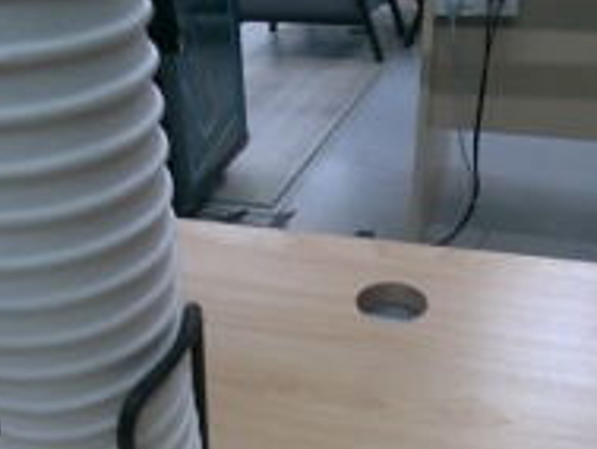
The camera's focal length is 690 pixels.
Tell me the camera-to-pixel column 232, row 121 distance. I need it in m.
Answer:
2.30
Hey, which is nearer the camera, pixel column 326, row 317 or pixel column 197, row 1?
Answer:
pixel column 326, row 317
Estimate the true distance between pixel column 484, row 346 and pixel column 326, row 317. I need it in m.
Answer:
0.11
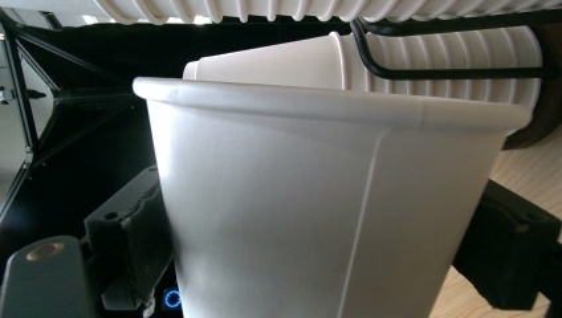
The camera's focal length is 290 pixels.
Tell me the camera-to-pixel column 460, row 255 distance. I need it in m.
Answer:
0.08
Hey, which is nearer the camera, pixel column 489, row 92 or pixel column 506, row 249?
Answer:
pixel column 506, row 249
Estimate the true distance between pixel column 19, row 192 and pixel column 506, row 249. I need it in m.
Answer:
1.86
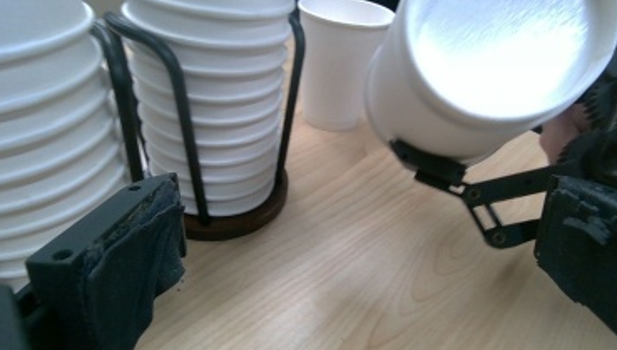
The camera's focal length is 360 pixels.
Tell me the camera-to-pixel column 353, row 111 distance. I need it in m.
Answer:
0.36
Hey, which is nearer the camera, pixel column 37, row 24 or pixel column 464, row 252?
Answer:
pixel column 37, row 24
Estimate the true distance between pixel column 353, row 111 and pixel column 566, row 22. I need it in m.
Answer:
0.25
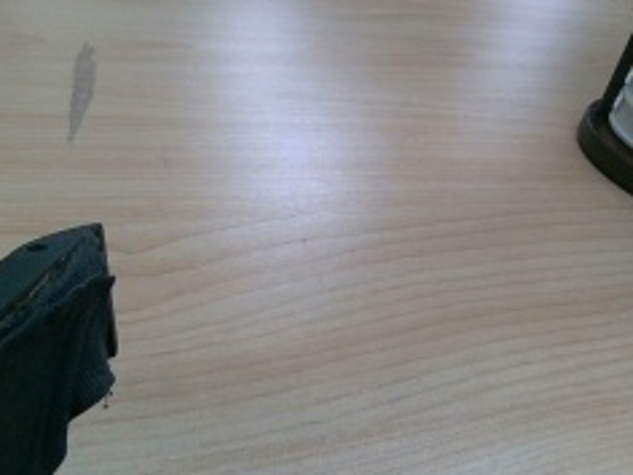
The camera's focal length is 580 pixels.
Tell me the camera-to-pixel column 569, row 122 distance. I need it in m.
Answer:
0.31
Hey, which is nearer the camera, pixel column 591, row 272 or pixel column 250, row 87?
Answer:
pixel column 591, row 272
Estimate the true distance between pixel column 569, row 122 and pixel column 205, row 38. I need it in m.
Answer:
0.20
